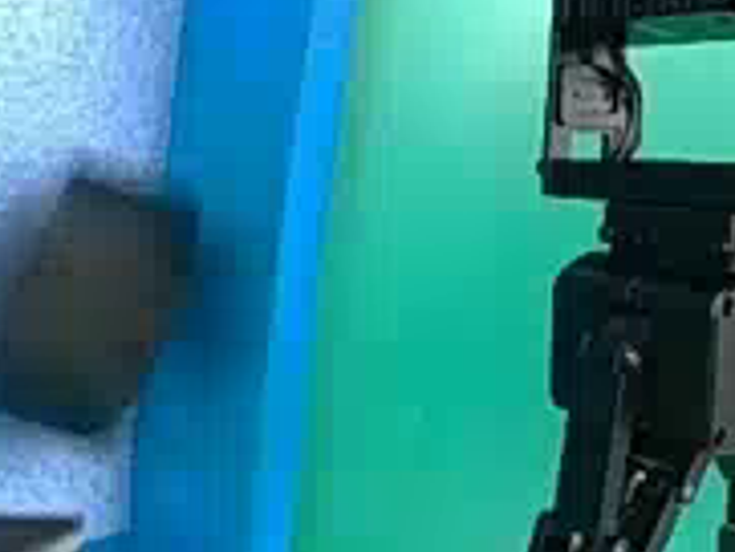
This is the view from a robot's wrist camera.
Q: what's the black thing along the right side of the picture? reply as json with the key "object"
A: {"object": "robotic gripper"}
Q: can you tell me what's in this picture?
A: a close-up, blurry view with a dark brownish blocky object on the left over a speckled pale surface and a blue strip, a green area in the middle, and black robotic gripper parts on the right.
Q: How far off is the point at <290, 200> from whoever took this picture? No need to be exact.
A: I'd estimate 34 cm.
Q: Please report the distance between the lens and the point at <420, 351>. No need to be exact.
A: 52 cm, roughly.
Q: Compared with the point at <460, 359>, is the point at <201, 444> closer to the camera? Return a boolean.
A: true
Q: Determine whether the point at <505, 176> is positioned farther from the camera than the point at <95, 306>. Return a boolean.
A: true
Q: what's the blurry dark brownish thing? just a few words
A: a blocky object, unclear what exactly
